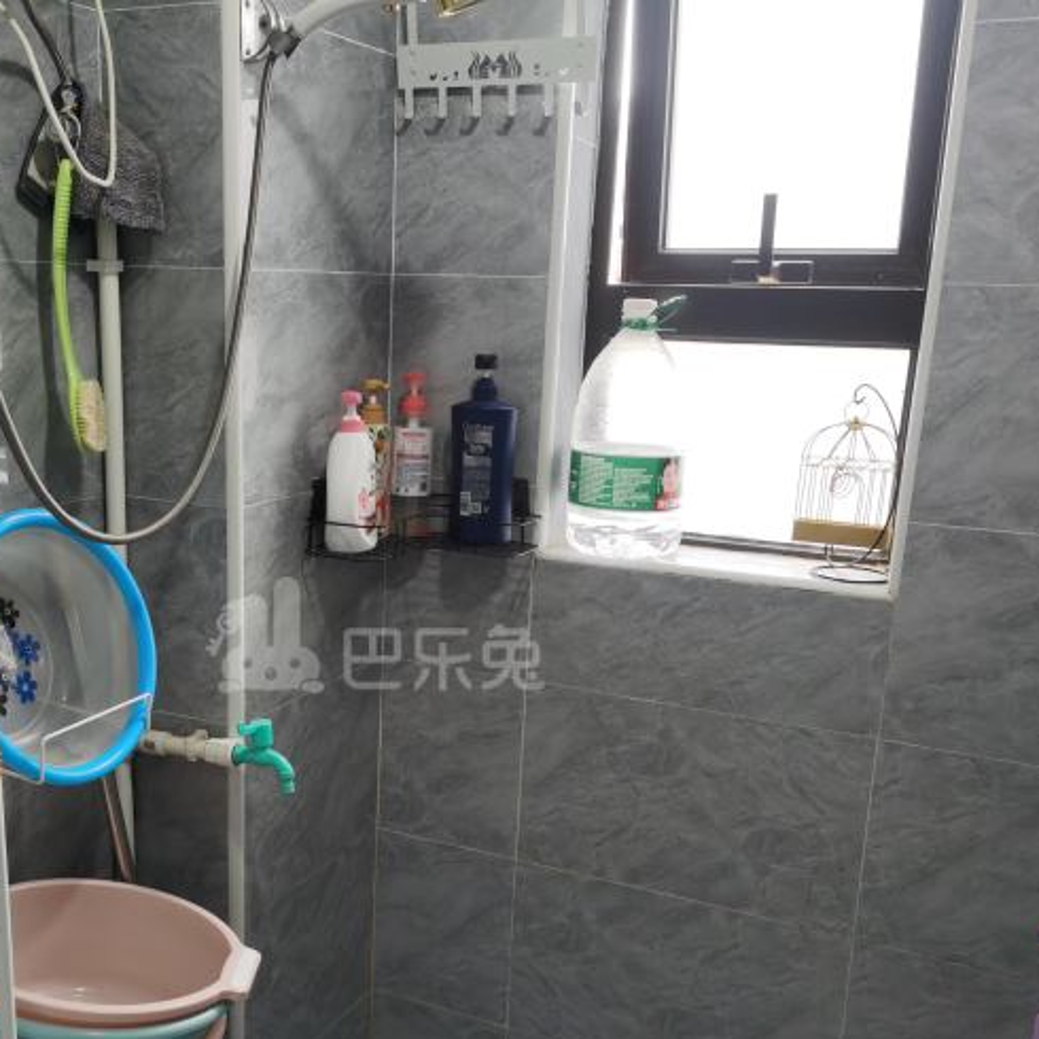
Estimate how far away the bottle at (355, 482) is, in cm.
186.4
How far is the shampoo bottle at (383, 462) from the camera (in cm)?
197.3
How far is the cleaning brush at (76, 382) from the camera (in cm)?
158.4
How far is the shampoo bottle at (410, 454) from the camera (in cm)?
196.9
